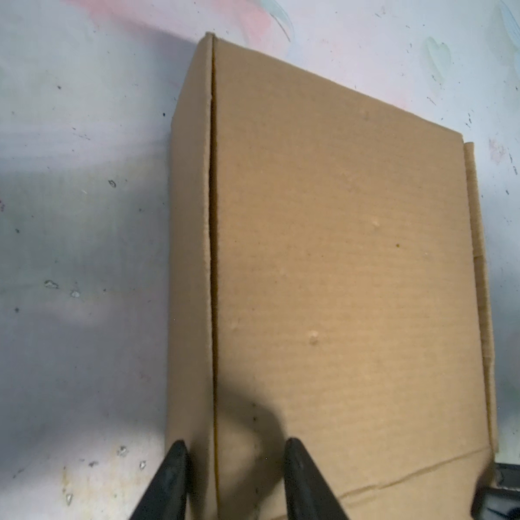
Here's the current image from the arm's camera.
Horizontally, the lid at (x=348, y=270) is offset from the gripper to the right.
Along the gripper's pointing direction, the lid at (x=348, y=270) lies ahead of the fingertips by 4.4 centimeters.
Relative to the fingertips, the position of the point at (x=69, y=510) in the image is lower.
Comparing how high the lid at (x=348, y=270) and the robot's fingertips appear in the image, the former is higher.
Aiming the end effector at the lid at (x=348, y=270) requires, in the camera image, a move up.
